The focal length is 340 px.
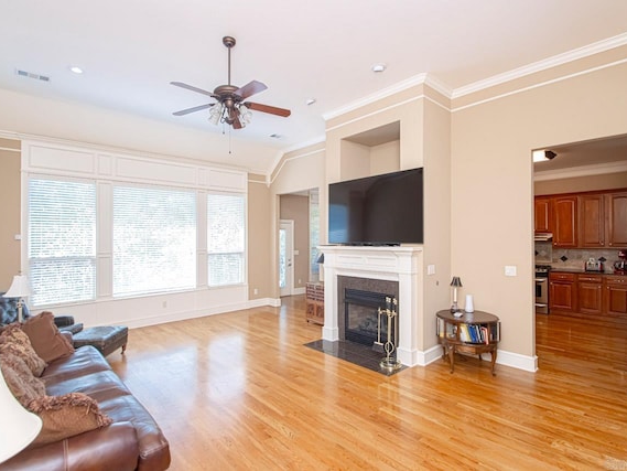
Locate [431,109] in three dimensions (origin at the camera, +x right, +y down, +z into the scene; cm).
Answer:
(148, -159, 435)

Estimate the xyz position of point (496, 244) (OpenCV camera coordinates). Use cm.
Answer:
(227, 11, 430)

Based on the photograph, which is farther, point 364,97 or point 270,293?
point 270,293

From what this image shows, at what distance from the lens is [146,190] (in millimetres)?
6288

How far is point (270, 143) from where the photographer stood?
7265 millimetres

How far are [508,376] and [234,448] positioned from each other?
10.1 feet

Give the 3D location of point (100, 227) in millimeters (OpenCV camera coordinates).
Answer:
(-3619, -132, 5763)

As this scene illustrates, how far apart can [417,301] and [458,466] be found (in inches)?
81.7

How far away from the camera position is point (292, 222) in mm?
9280

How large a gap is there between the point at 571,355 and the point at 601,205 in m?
3.95

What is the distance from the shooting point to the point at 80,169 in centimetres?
556

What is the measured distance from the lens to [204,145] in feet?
22.0

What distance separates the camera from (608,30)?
3345 millimetres

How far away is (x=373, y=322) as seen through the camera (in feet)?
16.1

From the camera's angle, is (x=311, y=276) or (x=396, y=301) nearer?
(x=396, y=301)

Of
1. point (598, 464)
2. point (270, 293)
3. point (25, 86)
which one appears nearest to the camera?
point (598, 464)

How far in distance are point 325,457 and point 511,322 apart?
293 centimetres

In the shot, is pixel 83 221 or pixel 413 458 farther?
pixel 83 221

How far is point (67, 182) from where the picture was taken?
548 cm

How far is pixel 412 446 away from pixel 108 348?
3533 mm

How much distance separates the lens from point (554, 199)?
751 centimetres

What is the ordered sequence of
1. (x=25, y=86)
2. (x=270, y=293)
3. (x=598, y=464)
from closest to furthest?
(x=598, y=464)
(x=25, y=86)
(x=270, y=293)

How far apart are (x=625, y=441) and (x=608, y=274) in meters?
5.35
